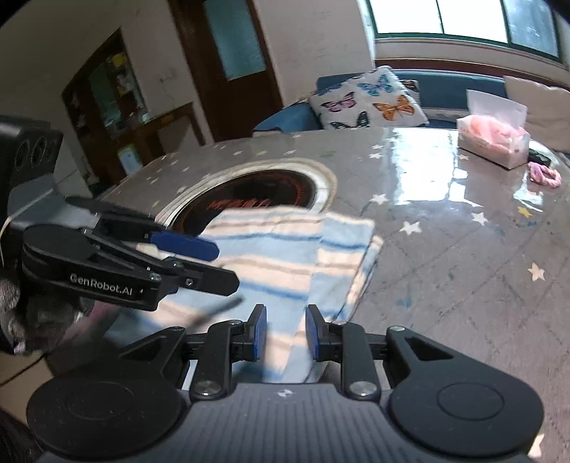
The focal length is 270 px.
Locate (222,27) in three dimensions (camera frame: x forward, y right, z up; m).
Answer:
(1.861, -0.611, 2.139)

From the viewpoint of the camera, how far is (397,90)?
1256 mm

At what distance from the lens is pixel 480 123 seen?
319mm

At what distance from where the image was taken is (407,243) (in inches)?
9.44

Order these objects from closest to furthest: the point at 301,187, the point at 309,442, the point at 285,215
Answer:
1. the point at 309,442
2. the point at 285,215
3. the point at 301,187

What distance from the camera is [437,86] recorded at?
1.27 m

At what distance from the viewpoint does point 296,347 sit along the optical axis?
0.483ft

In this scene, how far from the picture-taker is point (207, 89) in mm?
2173

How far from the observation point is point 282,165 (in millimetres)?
463

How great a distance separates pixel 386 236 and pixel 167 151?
3123mm

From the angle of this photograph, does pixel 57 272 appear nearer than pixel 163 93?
Yes

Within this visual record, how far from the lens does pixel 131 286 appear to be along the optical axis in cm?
11.9

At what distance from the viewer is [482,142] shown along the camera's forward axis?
318 millimetres

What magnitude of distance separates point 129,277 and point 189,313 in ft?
0.32

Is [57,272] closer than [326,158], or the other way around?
[57,272]

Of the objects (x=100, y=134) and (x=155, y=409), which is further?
(x=100, y=134)

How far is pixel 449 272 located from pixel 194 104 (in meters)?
2.70

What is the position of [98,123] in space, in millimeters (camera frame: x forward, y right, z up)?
(3103, -2961, 1977)

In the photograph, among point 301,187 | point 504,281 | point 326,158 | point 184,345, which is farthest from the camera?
point 326,158

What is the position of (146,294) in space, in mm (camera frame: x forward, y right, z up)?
(124, -72, -24)

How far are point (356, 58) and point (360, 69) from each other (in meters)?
0.09

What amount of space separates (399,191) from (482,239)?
0.422 ft

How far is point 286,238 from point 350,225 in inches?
2.34
